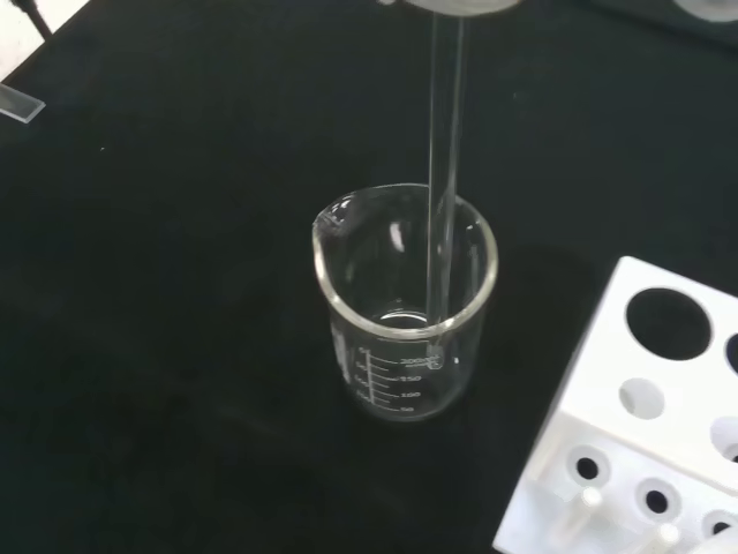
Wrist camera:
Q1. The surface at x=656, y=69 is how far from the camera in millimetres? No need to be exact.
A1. 450 millimeters

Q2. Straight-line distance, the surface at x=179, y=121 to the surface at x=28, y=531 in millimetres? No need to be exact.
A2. 247 millimeters

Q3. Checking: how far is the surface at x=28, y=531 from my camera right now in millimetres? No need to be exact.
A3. 310 millimeters

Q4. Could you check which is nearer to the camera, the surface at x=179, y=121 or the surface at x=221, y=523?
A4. the surface at x=221, y=523

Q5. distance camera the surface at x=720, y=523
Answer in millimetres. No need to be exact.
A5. 301 millimeters

